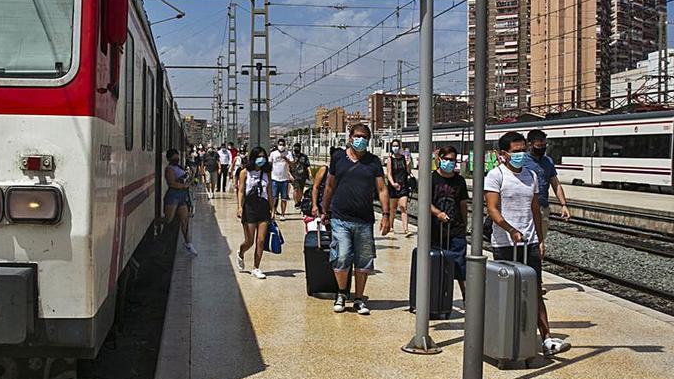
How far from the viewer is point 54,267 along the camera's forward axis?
12.6ft

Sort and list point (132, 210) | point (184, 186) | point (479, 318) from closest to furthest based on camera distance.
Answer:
point (479, 318) < point (132, 210) < point (184, 186)

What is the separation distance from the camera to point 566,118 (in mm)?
34629

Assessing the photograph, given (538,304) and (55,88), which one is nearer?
(55,88)

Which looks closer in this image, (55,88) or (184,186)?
(55,88)

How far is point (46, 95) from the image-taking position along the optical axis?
388cm

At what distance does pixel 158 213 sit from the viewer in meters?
12.8

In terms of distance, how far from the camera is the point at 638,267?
13.6m

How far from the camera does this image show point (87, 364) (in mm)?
6659

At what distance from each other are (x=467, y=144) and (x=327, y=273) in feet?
101

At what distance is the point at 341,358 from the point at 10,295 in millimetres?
3221

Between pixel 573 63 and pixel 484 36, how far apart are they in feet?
190

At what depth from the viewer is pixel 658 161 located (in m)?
29.2

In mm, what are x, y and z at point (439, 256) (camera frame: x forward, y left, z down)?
(7911, -918, 607)

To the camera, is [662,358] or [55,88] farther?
[662,358]

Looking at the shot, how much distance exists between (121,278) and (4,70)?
263 centimetres

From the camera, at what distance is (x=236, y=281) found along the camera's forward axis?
32.7 ft

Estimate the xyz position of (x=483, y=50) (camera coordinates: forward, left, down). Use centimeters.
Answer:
(585, -97, -94)

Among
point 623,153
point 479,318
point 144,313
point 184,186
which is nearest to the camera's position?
point 479,318

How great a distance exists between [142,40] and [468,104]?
54.4m

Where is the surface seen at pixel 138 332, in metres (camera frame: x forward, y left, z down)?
(8.21, 1.95, 1.41)

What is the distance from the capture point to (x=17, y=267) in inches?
150

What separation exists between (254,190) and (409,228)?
739cm
